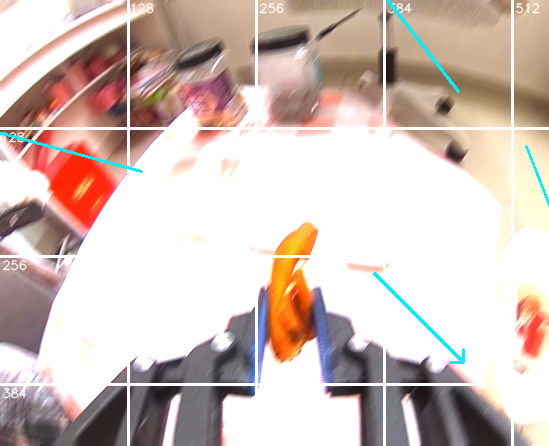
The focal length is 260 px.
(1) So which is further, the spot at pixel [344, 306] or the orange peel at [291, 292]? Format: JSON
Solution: {"result": "spot at pixel [344, 306]"}
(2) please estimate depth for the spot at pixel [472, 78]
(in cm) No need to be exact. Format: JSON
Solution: {"result_cm": 81}
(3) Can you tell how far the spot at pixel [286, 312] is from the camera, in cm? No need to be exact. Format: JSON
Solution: {"result_cm": 10}
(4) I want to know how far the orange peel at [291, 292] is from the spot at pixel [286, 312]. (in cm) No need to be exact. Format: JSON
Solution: {"result_cm": 1}
